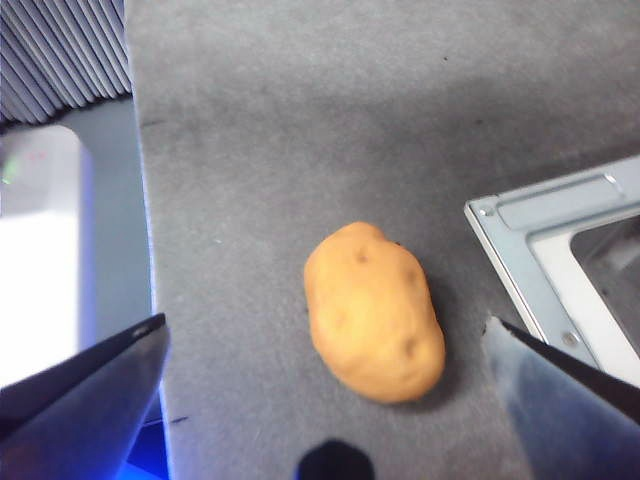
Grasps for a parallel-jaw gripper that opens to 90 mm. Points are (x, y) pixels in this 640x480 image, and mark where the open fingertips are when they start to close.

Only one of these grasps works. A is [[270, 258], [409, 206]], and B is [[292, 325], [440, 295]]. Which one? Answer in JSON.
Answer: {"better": "B", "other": "slips"}

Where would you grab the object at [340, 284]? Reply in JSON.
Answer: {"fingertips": [[289, 334], [446, 299]]}

